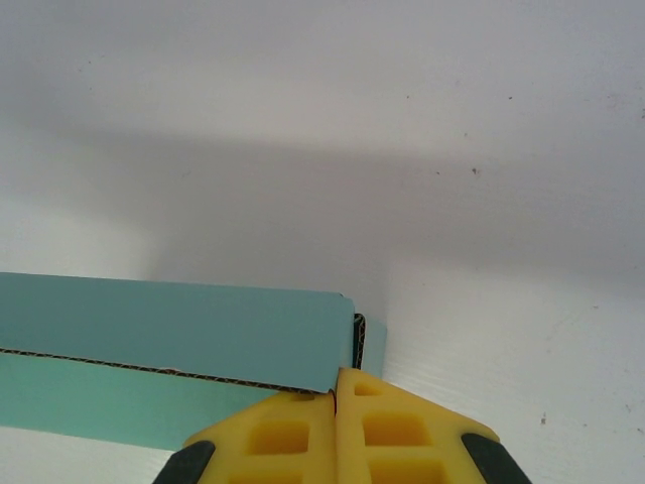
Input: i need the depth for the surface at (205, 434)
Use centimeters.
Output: approx. 6.7 cm
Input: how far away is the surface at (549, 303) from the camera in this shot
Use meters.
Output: approx. 0.191 m
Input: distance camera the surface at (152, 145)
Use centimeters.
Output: approx. 24.9 cm
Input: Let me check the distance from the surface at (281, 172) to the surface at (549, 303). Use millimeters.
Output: approx. 156 mm
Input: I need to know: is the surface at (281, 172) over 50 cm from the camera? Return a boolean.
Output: false
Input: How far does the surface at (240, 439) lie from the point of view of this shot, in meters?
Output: approx. 0.065 m
